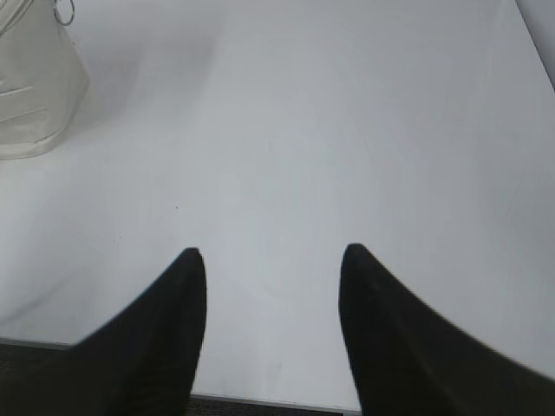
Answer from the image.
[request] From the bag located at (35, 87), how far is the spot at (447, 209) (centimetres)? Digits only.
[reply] 37.3
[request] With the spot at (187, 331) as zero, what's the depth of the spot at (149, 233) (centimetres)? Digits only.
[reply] 26.8
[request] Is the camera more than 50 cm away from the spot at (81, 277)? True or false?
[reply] False.
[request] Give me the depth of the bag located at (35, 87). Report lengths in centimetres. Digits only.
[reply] 36.5
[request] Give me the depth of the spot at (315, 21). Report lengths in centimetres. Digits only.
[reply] 53.6
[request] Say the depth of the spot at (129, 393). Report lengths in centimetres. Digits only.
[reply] 6.1
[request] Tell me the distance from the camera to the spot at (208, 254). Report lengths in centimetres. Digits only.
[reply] 35.4
